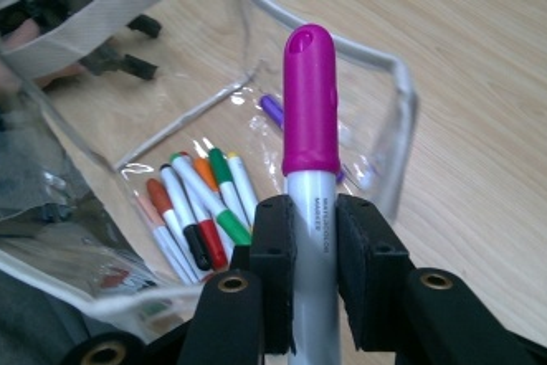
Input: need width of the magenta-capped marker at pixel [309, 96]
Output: About 17 mm, judging by the image.
